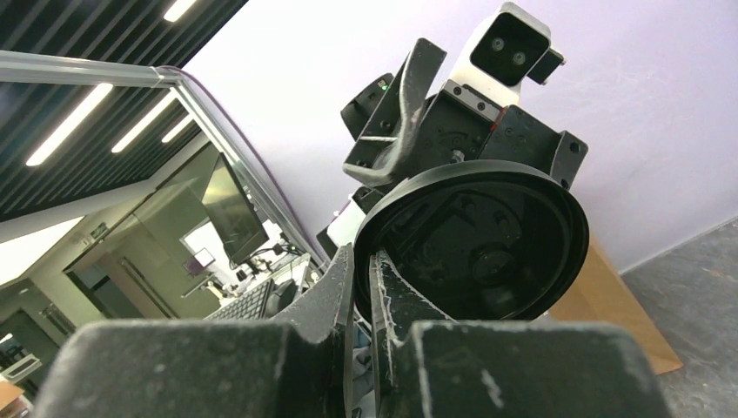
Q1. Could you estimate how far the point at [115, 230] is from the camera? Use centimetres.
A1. 525.9 cm

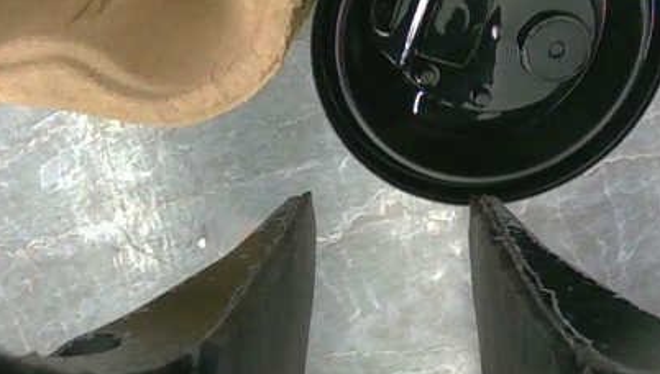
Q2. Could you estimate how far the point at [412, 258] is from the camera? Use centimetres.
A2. 29.0 cm

